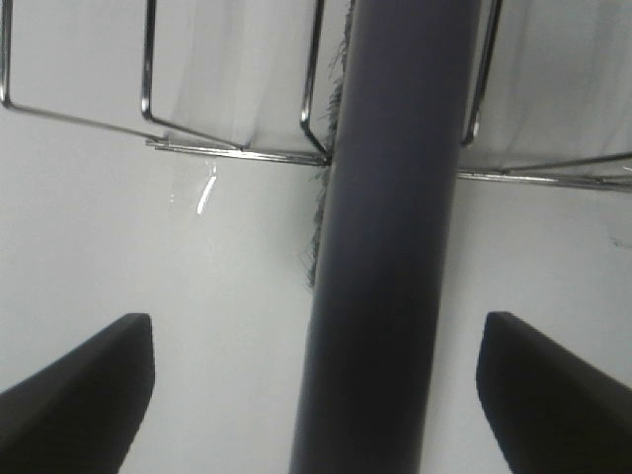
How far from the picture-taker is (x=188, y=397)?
24.2 centimetres

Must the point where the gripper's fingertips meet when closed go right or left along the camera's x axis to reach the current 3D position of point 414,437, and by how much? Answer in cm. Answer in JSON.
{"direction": "right", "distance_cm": 2.2}

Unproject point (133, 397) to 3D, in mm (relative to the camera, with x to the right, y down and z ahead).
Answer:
(-39, 38, 107)

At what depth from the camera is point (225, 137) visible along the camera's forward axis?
8.83 inches

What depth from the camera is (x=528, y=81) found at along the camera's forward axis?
0.209 meters

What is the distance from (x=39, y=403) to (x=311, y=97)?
16.8 centimetres

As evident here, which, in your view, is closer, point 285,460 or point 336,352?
point 336,352

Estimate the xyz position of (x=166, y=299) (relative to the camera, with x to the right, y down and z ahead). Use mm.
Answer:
(-71, 38, 237)

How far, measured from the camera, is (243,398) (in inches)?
9.42

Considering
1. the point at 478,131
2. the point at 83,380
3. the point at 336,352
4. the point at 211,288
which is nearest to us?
the point at 83,380

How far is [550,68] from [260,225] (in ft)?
0.463

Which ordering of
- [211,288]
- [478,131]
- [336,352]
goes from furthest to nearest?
[211,288]
[478,131]
[336,352]

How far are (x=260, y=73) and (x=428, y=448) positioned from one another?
0.189m

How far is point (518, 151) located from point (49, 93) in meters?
0.211

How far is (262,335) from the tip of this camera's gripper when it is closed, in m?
0.119

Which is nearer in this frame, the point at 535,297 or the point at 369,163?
the point at 369,163

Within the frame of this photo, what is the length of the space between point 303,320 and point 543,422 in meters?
0.148

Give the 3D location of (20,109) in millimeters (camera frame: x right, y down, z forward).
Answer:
(-137, -51, 231)

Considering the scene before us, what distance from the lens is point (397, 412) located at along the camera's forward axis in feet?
0.348

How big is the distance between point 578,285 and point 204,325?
170 millimetres

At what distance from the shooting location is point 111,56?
0.224 meters

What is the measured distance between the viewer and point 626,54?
204 mm

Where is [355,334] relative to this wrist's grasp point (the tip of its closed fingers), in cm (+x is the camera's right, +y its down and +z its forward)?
(0.8, -0.7, -1.5)

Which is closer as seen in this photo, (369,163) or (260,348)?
(369,163)

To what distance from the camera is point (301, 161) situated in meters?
0.222

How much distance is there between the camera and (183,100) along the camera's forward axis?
224mm

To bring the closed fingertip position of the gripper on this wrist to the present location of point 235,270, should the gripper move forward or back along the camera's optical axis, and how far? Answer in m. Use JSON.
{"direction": "forward", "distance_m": 0.111}
